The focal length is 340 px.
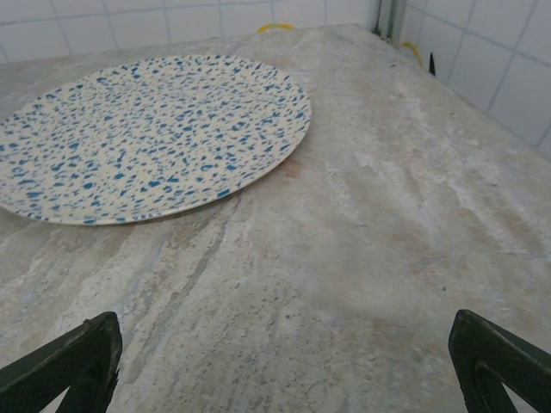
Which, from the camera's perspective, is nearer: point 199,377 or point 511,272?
point 199,377

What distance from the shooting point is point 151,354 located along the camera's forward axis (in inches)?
5.62

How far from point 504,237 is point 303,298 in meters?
0.116

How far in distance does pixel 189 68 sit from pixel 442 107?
252 millimetres

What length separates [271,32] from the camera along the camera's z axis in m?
0.458

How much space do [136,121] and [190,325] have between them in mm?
196

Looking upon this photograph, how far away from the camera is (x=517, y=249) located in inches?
6.88

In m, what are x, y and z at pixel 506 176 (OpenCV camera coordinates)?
(0.149, -0.020, 0.218)

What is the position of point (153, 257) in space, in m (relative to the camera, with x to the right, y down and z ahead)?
(-0.067, 0.027, 0.181)

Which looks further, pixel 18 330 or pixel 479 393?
pixel 18 330

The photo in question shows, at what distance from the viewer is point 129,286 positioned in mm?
168

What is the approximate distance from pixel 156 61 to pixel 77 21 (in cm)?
16.5

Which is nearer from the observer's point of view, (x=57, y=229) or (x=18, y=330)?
(x=18, y=330)

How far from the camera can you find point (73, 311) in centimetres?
15.9

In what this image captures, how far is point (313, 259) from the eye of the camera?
0.577 feet

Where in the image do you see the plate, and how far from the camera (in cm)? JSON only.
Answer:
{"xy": [147, 132], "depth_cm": 26.6}

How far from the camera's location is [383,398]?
127 millimetres

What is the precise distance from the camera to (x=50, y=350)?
7.0 cm
